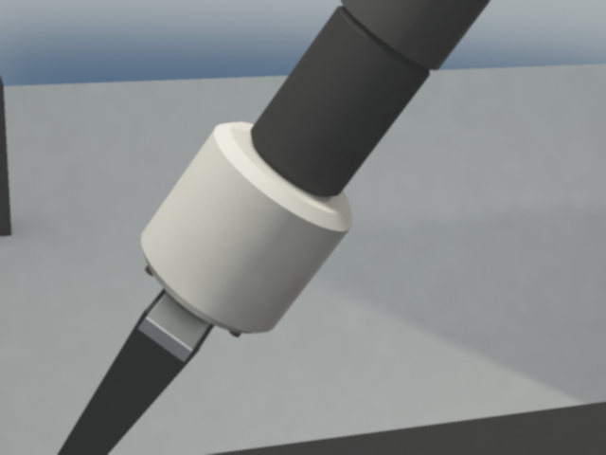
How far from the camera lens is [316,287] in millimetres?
2981

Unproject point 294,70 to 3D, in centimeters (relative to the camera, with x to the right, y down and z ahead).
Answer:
(-0.3, -5.6, 42.0)

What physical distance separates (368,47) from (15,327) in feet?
7.95

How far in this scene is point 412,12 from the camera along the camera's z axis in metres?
0.39

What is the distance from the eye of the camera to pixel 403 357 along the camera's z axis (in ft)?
8.67

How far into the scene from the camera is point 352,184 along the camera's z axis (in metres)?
3.74

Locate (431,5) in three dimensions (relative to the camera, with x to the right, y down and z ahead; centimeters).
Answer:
(4.3, -7.4, 39.2)

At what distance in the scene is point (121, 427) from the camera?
1.485 ft

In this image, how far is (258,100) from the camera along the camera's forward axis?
15.197 feet

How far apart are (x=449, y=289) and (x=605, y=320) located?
395mm

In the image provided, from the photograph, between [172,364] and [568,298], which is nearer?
[172,364]

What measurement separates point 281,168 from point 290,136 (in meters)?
0.01

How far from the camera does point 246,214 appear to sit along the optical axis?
1.348 feet

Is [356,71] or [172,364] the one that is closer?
[356,71]

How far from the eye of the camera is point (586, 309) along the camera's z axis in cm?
292.2

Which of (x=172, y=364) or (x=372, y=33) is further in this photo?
(x=172, y=364)

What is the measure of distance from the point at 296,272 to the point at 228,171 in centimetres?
4.5

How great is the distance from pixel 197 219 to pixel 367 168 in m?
3.49

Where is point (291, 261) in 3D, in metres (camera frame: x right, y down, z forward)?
(-0.004, 0.012, 0.420)

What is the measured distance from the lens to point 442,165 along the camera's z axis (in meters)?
3.96

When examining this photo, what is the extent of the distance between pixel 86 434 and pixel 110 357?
216.3 centimetres

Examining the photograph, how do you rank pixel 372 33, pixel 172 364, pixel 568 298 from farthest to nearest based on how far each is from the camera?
pixel 568 298 → pixel 172 364 → pixel 372 33

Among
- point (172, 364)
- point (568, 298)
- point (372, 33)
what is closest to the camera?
point (372, 33)
